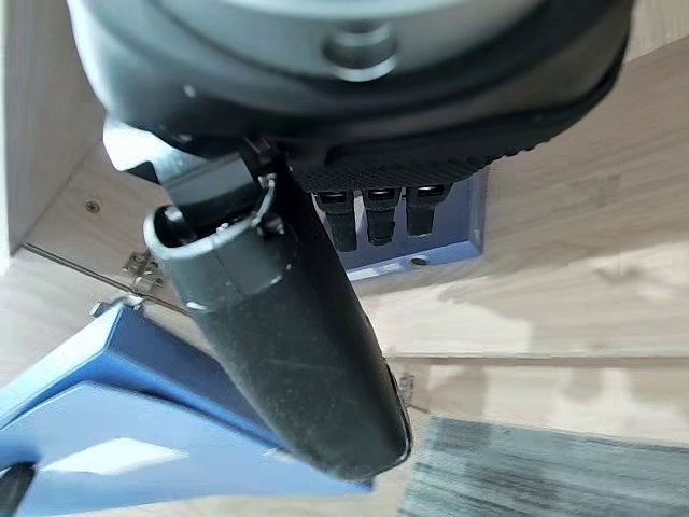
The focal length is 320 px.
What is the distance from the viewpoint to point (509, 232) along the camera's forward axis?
36.1 cm

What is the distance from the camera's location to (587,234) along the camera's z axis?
0.998ft

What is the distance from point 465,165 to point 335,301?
0.135 ft

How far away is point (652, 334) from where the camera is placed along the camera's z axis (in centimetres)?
23.8

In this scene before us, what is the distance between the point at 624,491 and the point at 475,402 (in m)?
0.250

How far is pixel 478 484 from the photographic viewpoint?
642mm

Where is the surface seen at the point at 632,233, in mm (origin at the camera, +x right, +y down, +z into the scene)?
(248, -30, 278)

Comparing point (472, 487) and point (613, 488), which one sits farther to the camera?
point (472, 487)

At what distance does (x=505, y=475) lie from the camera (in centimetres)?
61.8

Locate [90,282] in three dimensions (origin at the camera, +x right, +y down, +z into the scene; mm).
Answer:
(-287, 16, 368)

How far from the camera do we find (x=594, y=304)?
0.275m

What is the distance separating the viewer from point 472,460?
0.669 metres

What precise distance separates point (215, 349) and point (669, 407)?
0.665 metres

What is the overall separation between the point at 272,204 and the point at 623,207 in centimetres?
35.6

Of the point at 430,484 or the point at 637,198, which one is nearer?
the point at 637,198

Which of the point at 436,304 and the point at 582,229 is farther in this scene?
the point at 436,304

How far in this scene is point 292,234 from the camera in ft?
0.203
